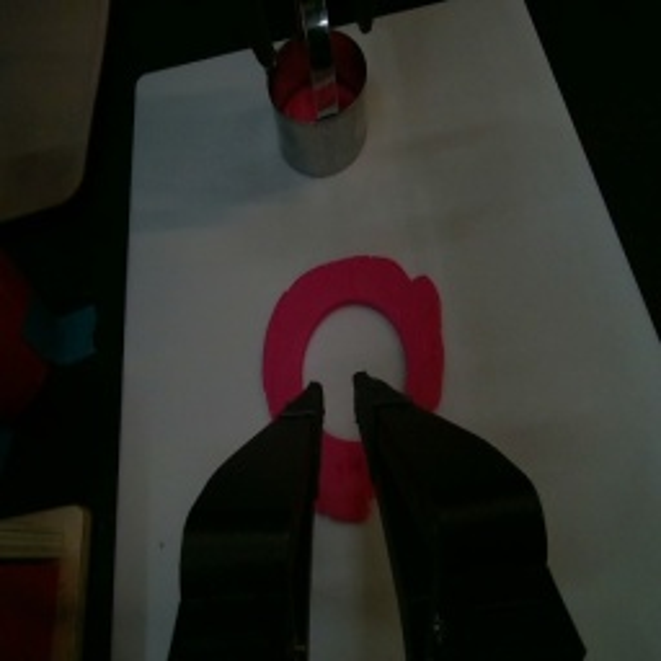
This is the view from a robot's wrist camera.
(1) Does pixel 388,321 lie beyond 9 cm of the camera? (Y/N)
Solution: Y.
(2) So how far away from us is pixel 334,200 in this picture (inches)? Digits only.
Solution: 9.2
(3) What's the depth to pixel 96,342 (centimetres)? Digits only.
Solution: 21.5
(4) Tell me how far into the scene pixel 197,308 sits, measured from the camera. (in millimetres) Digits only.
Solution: 220
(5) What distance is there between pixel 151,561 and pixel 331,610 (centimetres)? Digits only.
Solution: 8.4
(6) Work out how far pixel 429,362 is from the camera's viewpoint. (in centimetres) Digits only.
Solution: 19.2
